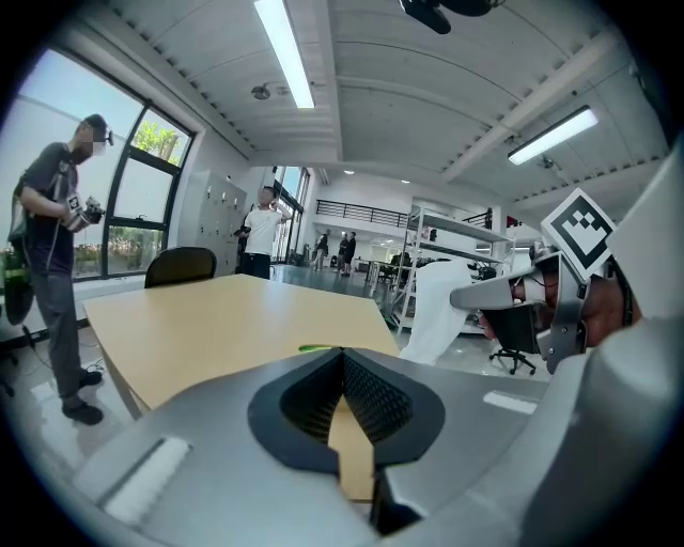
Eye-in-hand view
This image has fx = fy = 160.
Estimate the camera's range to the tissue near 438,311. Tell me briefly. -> It's about 18 cm away.
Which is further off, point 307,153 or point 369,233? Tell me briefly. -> Point 369,233.
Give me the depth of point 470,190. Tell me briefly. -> It's about 243 cm away.
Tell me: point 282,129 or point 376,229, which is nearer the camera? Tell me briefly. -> Point 282,129 is the nearer one.
